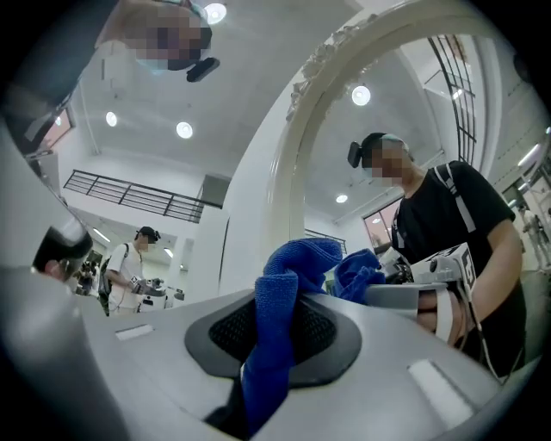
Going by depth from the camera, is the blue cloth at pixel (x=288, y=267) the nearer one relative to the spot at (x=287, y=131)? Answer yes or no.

yes

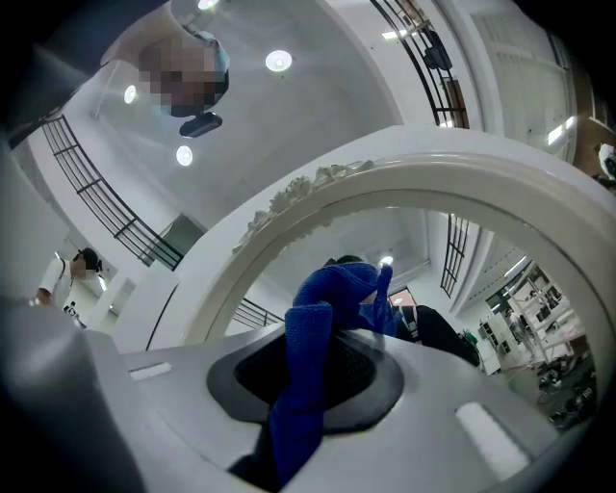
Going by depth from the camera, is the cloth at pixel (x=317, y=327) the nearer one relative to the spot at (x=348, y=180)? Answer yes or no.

yes

